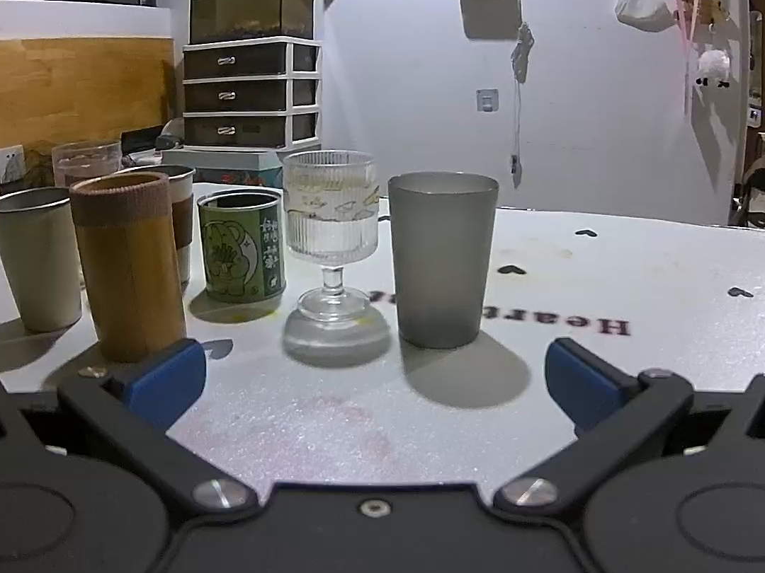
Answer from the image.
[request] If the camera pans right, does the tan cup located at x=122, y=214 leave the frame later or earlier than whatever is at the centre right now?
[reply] earlier
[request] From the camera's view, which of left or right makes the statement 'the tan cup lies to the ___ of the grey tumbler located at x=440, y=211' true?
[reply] left
